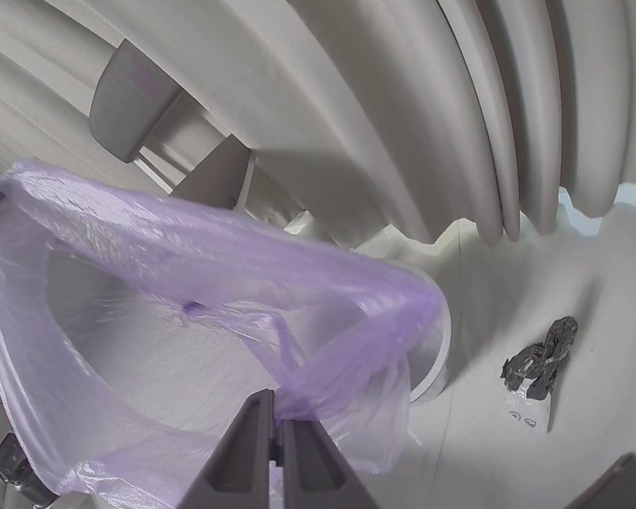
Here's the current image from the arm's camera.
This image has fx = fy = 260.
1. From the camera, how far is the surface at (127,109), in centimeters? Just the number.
49.4
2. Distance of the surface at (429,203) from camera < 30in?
yes
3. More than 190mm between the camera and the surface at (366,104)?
yes
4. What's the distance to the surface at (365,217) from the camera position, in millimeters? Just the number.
682
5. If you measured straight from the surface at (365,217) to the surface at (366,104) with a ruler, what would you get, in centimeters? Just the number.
34.9
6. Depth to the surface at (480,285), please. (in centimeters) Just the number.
51.4
